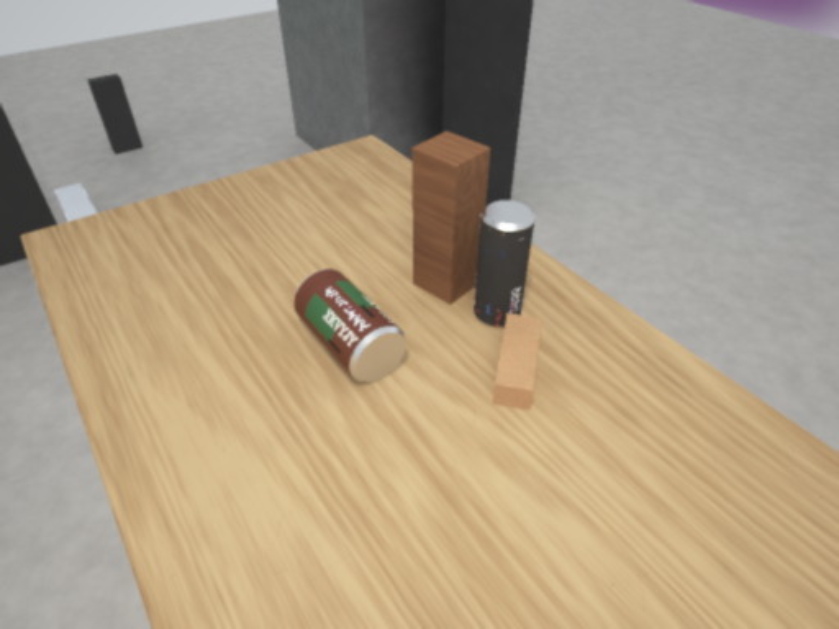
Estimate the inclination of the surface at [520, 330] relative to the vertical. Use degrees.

approx. 90°

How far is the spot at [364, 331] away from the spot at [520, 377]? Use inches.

approx. 6.0 inches

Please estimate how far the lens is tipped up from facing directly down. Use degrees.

approx. 49°

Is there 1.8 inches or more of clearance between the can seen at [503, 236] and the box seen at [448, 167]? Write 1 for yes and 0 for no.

0

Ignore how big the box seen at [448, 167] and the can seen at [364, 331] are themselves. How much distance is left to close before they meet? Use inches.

approx. 3.3 inches

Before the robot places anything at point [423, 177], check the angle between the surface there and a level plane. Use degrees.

approx. 90°

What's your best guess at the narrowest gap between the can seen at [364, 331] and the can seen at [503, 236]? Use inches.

approx. 4.0 inches

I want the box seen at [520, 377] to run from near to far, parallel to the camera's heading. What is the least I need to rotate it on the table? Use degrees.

approx. 13°

